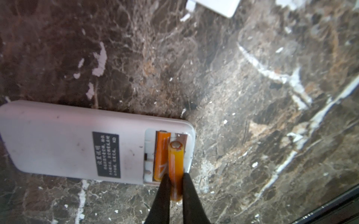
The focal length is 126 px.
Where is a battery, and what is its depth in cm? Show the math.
Position in the image: (176, 168)
Edges: (175, 201), (176, 141)
Apparent span = √((176 − 175)² + (201 − 141)²) = 60 px
True span ≈ 4.3 cm
Distance from the camera = focal length × true span / apparent span = 126 × 4.3 / 60 = 9.0 cm
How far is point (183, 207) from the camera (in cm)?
7.2
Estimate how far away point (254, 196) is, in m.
0.130
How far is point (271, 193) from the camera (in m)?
0.128
